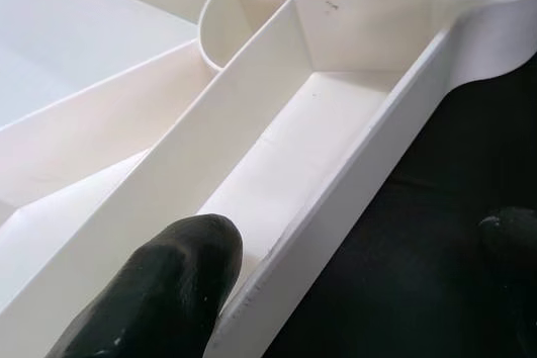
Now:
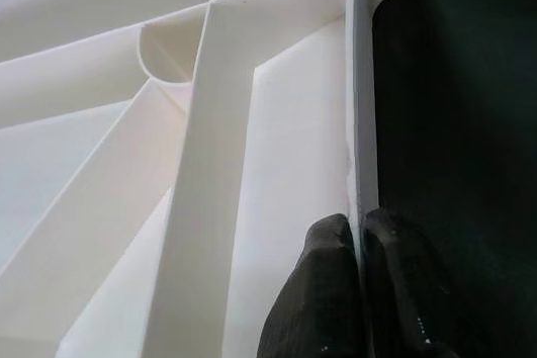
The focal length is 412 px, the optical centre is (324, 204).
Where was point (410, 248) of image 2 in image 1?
on the gripper
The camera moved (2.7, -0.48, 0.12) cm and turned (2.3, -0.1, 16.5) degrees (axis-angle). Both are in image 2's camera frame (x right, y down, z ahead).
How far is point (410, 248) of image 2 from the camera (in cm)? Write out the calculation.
Match in image 1: it moves with the camera, so can't triangulate
Estimated depth ≈ 7.4 cm
